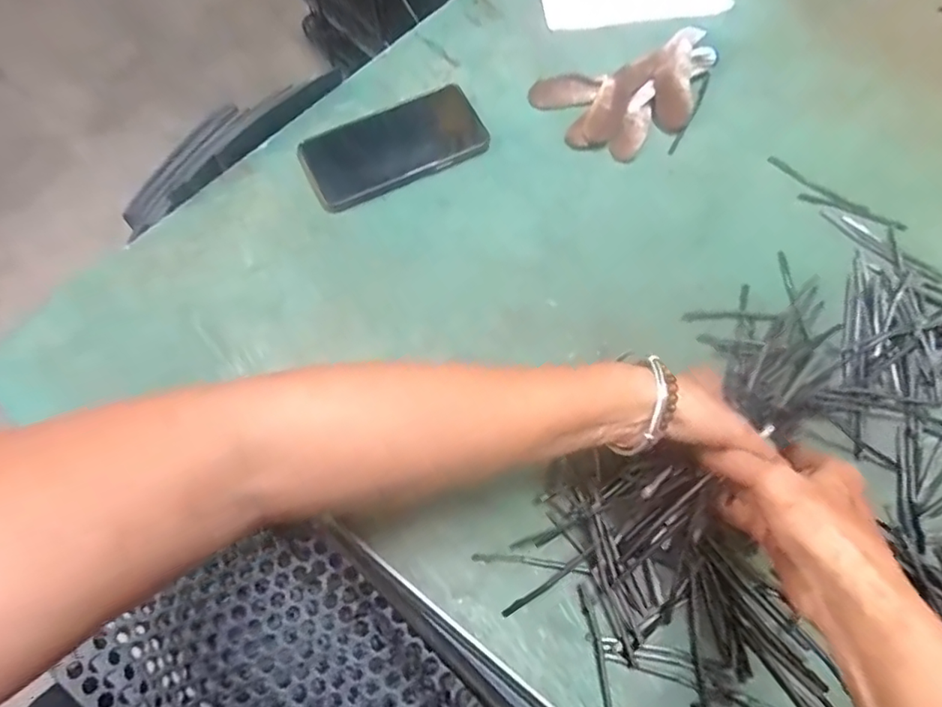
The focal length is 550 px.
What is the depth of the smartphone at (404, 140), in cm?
49.8
